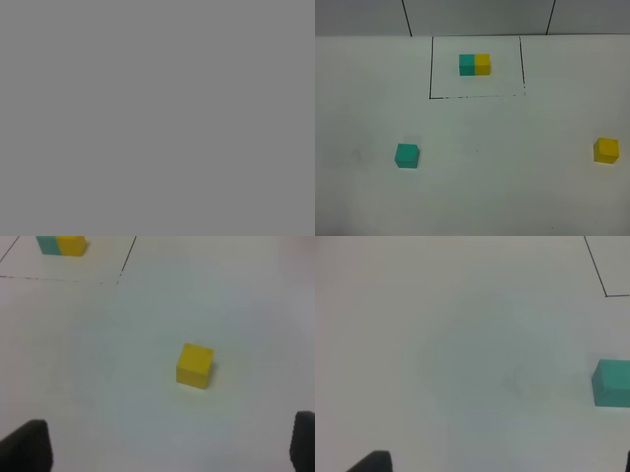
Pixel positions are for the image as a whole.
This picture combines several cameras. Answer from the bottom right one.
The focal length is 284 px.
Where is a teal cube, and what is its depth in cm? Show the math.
Position in the image: (615, 383)
Endpoints: (615, 407), (617, 360)
Size in pixels = √((617 - 615)² + (407 - 360)²) = 47 px
Actual size ≈ 6.1 cm
Distance from the camera = focal length · actual size / size in pixels = 284 · 6.1 / 47 = 36.9 cm
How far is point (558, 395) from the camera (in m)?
0.381
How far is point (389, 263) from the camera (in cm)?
53.2
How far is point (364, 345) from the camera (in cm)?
42.5
